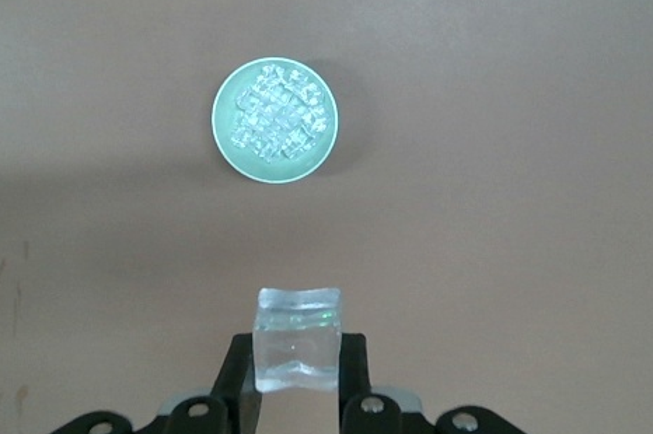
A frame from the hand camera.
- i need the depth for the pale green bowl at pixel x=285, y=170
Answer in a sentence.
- The camera is separated from the pale green bowl at pixel x=285, y=170 by 60 centimetres.
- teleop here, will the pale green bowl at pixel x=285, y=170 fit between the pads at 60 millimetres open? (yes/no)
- No
